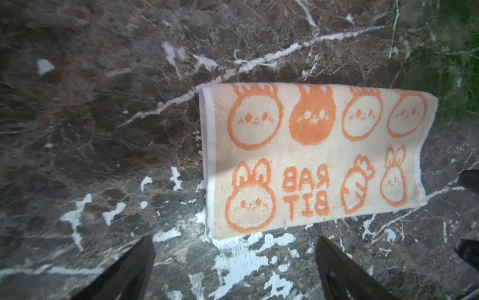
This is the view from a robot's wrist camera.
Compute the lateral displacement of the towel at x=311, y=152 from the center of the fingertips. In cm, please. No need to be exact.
Right 8 centimetres.
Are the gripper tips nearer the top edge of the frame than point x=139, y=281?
Yes.
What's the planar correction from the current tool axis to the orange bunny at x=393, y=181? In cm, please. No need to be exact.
Right 19 centimetres and down 3 centimetres.
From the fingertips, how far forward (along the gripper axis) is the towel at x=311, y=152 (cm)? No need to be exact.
About 9 centimetres.
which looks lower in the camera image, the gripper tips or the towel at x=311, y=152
The gripper tips.
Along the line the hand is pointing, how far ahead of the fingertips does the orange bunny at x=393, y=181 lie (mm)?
About 97 millimetres.
